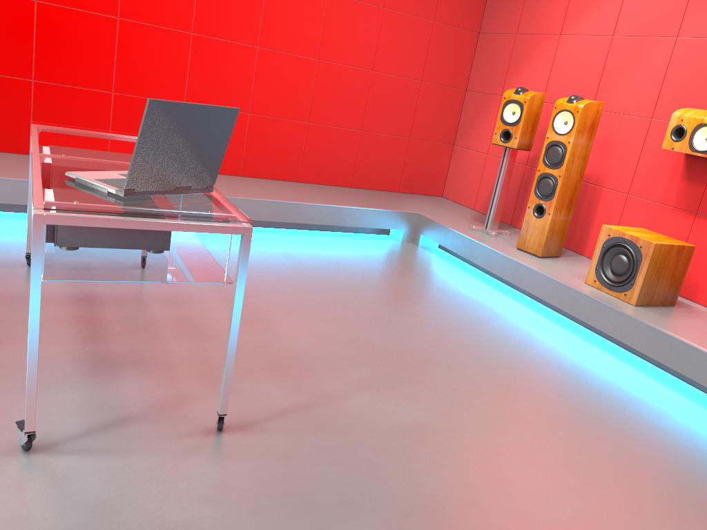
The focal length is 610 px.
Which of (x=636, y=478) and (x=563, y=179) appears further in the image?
(x=563, y=179)

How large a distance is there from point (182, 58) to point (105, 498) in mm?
3616

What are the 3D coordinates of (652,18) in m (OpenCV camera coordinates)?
(1.93, -1.59, 3.95)

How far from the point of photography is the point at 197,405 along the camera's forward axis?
2043mm

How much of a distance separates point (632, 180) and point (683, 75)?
69 cm

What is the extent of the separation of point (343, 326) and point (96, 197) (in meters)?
1.52

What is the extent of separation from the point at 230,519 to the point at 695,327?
262 centimetres

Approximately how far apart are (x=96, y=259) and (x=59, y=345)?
0.64 metres

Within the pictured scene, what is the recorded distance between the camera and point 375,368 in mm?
2567

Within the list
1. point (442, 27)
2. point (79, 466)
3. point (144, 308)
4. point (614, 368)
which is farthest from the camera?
point (442, 27)

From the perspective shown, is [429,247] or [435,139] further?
[435,139]

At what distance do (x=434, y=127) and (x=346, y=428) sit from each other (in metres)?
4.02

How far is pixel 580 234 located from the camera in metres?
4.41

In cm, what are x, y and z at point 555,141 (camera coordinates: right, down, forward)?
(129, -79, 392)

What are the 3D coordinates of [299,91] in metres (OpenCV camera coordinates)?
(-0.43, -1.39, 4.91)

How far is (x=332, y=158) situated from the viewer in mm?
5230

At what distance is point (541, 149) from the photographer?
4765 mm

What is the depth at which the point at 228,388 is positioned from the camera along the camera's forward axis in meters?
1.86

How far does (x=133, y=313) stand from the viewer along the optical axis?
2.64m

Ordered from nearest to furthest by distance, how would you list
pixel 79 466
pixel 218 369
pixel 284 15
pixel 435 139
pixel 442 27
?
pixel 79 466 < pixel 218 369 < pixel 284 15 < pixel 442 27 < pixel 435 139

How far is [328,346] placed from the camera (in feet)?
8.82

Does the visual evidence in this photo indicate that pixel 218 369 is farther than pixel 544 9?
No

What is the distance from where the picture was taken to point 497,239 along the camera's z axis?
437cm
